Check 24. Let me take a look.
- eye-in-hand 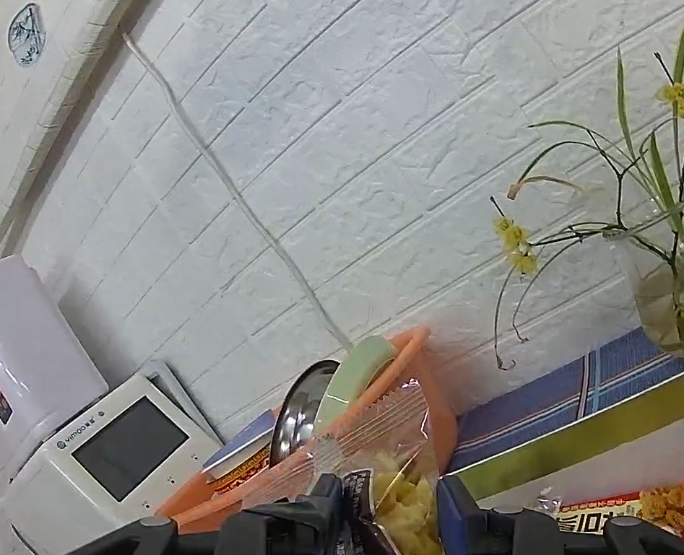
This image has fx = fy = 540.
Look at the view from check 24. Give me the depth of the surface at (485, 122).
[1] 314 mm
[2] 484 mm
2
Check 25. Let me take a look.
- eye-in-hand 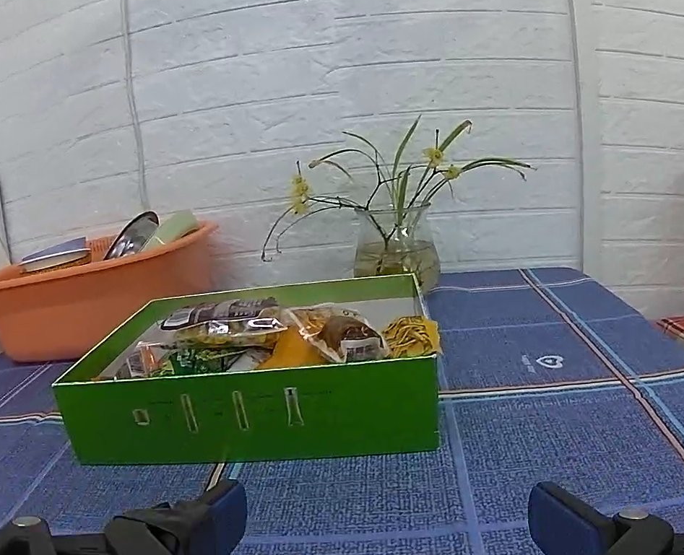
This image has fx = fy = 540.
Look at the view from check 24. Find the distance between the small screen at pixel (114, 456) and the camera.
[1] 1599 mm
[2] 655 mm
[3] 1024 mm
2
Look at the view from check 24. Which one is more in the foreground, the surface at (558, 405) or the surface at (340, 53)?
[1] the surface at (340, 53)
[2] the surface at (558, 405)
2
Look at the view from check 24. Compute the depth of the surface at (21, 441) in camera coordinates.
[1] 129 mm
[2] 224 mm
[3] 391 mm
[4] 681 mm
4
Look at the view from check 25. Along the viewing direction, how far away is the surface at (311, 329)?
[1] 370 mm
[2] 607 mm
1
